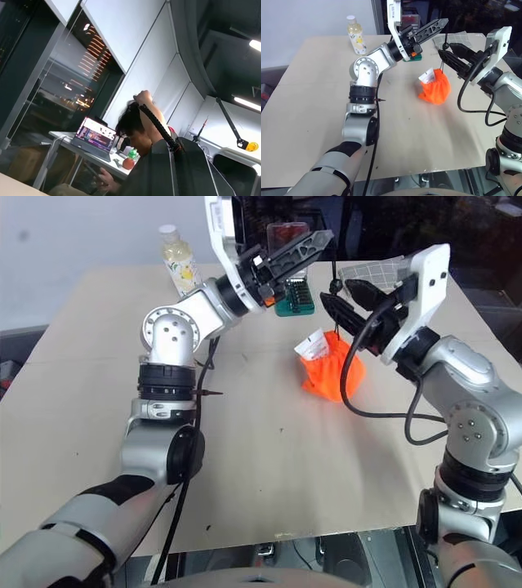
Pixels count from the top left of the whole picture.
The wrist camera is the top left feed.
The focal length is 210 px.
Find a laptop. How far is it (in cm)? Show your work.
Pixel: (96, 138)
Edge pixels: (78, 129), (111, 146)
Size in pixels = sqrt((111 - 78)^2 + (146 - 129)^2) = 37 px
Real size: about 28.0 cm
Depth = focal length * real size / size in pixels = 210 * 28.0 / 37 = 158.9 cm
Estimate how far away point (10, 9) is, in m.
1.156
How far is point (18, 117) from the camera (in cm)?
138.2
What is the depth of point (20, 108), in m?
1.263
